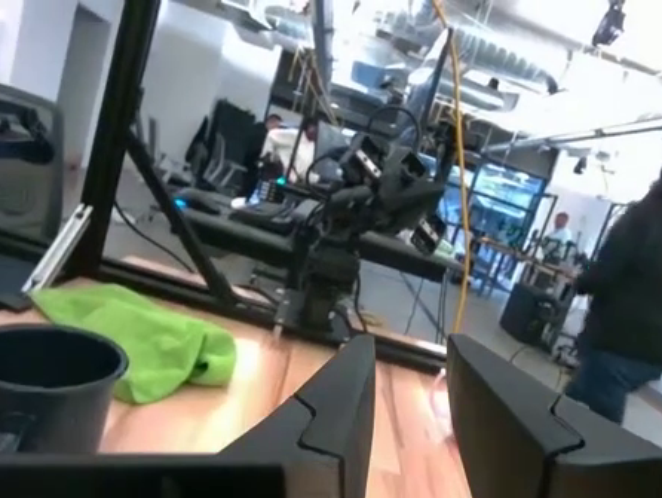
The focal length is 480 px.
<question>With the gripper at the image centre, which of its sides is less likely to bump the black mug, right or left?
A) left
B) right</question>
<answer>B)</answer>
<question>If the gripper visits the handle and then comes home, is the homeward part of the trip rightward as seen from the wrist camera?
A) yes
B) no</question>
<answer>A)</answer>
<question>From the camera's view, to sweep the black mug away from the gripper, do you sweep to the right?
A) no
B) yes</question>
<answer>A)</answer>
